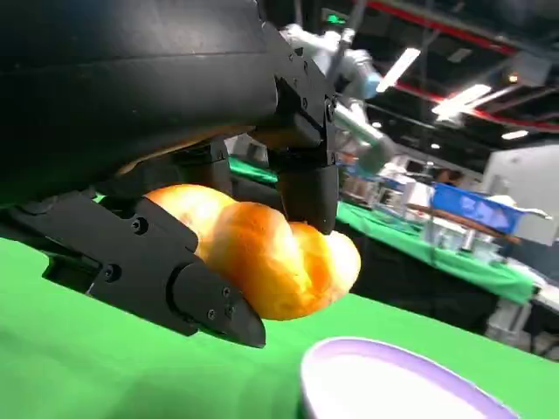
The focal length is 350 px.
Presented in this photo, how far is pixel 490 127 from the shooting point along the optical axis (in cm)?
609.5

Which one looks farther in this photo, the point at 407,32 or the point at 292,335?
the point at 407,32

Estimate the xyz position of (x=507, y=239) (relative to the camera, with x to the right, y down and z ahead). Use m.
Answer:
(0.626, 0.081, 0.958)

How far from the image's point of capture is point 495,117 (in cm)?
566.9

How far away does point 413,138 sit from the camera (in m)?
6.34

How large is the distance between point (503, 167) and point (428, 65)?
4.63 metres

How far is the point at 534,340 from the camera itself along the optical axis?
2.71 m

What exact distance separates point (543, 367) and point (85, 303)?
0.61 metres

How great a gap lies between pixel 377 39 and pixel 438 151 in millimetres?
2376

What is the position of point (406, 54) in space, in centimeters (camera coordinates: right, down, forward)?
(183.6, -236.1, 513.2)

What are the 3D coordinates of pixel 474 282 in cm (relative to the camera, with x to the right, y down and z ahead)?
(48.7, 18.4, 87.5)

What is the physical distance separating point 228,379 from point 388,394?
0.418ft

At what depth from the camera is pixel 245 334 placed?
11.8 cm

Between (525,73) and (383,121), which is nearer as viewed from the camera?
(525,73)

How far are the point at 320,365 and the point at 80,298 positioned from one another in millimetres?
195

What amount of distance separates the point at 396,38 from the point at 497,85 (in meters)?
1.75

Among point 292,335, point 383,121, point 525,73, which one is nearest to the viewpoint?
point 292,335

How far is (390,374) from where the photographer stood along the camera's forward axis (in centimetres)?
29.3

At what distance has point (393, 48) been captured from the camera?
17.081ft

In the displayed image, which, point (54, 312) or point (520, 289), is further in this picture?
point (520, 289)

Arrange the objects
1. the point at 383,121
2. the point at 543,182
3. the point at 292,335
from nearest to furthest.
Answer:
the point at 292,335
the point at 543,182
the point at 383,121

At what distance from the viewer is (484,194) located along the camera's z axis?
1.53 metres

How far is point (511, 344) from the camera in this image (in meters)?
0.89
